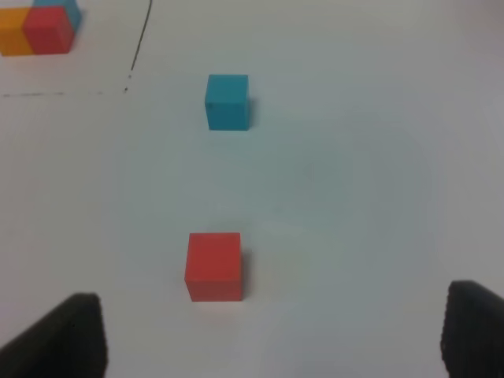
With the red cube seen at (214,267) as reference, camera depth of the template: farther.
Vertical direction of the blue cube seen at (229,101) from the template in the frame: down
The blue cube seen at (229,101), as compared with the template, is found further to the right in the image.
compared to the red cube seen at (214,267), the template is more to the left in this shot.
